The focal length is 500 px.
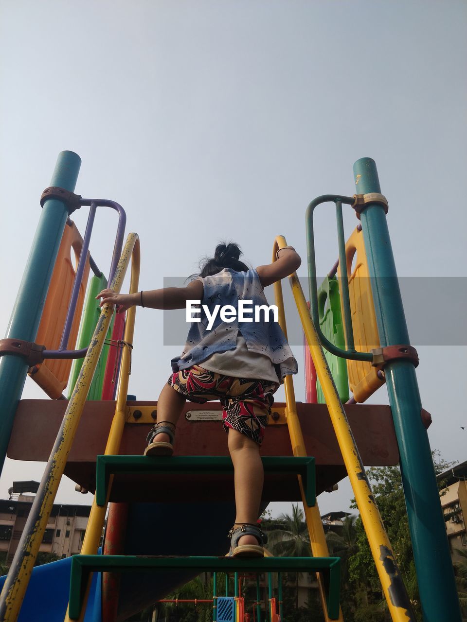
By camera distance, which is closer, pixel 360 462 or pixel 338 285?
pixel 360 462

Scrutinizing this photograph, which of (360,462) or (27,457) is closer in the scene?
(360,462)

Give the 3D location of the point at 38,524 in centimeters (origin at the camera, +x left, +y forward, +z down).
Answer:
(51, 131, 56)

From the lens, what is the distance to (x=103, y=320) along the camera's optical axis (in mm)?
1938

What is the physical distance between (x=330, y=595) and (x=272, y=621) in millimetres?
9317

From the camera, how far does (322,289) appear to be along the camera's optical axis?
3639 mm

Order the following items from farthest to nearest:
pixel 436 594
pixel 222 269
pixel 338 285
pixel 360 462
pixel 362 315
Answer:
pixel 338 285
pixel 362 315
pixel 222 269
pixel 436 594
pixel 360 462

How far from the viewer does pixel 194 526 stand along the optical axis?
3031 millimetres

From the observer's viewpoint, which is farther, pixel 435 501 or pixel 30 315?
pixel 30 315

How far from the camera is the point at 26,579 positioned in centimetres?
123

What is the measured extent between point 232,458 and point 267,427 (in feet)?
1.77

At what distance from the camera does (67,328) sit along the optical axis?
259cm

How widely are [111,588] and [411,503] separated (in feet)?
5.18

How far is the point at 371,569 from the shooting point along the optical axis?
26156 millimetres

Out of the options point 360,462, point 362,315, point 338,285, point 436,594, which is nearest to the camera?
point 360,462

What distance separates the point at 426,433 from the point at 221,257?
3.88ft

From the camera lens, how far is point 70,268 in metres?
2.98

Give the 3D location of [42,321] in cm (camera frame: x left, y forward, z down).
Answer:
(98, 255, 5)

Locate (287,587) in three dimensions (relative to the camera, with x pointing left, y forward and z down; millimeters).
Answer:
(-3636, 33438, 18539)

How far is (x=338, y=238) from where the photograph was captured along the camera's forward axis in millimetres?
2791

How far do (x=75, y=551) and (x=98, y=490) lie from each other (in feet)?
145

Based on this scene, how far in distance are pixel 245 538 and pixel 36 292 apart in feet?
5.58

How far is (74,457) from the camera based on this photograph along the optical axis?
1.95 meters
